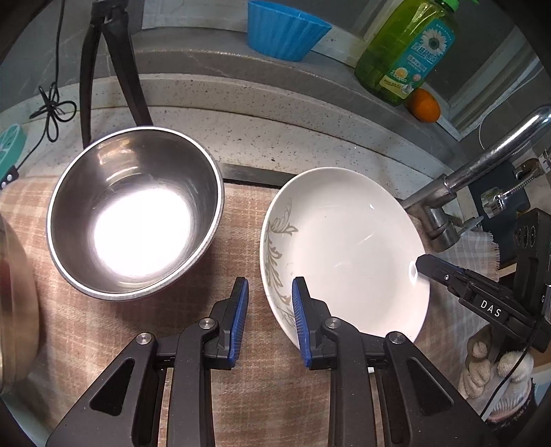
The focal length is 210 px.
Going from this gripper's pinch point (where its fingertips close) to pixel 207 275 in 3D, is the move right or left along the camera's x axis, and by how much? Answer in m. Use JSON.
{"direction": "left", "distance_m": 0.045}

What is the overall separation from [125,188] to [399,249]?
25.3 cm

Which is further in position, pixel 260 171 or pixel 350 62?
pixel 350 62

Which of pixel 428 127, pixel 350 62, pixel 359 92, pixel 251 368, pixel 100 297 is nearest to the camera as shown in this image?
pixel 100 297

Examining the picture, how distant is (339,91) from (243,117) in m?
0.137

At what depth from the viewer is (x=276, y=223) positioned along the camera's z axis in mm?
155

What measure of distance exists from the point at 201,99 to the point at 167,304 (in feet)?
0.800

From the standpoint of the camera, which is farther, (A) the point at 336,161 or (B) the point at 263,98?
(A) the point at 336,161

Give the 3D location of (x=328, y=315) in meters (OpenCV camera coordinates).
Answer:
(0.025, 0.039, 0.085)

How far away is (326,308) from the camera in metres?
0.090

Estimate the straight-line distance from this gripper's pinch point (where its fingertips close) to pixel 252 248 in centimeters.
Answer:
3.9

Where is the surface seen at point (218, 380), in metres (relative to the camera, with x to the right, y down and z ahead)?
(-0.037, 0.105, 0.114)

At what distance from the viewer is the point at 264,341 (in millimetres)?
136

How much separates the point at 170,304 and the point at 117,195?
3.37 inches

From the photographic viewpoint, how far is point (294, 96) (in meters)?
0.239

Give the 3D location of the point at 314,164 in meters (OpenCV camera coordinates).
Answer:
(0.056, -0.081, 0.263)

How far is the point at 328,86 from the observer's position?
229 millimetres

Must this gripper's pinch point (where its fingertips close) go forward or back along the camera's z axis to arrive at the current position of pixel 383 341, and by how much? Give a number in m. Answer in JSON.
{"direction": "back", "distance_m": 0.063}

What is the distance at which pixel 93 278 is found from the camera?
0.083 meters

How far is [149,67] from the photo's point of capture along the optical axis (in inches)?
6.88

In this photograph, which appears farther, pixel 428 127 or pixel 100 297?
pixel 428 127

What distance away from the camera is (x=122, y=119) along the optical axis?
202 mm

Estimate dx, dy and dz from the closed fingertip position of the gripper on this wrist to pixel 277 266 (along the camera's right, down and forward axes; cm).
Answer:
(0.5, -0.6, 2.2)

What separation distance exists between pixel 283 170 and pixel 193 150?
0.140 meters

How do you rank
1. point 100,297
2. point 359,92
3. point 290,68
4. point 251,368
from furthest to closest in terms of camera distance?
1. point 359,92
2. point 290,68
3. point 251,368
4. point 100,297

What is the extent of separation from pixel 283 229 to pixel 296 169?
0.374 feet

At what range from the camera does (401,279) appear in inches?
7.13
